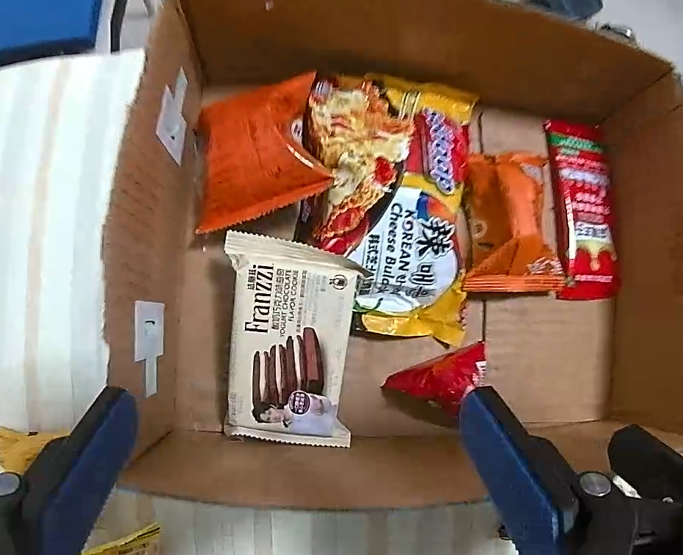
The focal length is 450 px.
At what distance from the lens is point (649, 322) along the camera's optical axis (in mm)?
262

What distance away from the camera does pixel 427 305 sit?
0.268 m

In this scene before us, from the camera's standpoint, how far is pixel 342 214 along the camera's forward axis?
0.244 meters

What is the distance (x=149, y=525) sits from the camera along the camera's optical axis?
0.245 meters

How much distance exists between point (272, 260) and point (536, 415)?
21.3cm

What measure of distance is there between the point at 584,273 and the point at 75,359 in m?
0.358

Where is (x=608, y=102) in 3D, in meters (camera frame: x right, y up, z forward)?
(0.205, 0.128, 0.278)

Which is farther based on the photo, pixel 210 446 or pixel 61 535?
pixel 210 446

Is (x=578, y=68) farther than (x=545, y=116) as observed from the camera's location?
No

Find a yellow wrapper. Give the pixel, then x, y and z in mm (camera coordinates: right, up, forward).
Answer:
(23, 446), at (-212, -118, 234)

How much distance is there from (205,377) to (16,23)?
660mm

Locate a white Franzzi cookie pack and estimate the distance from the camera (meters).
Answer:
(290, 354), 0.228 meters

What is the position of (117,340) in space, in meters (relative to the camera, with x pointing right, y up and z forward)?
(-0.095, -0.028, 0.174)

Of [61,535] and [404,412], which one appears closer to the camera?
[61,535]

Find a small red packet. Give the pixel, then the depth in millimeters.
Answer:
(441, 380), 247 millimeters

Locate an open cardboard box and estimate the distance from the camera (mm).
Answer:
(654, 222), 262 mm

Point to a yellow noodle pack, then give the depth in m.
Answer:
(411, 237), 0.248 m

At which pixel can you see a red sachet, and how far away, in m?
(584, 207), 0.295 m

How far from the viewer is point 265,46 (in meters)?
0.244

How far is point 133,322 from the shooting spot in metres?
0.192

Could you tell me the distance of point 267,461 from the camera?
21.2cm

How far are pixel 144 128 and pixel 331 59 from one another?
0.129 m

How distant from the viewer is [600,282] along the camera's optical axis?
0.965ft
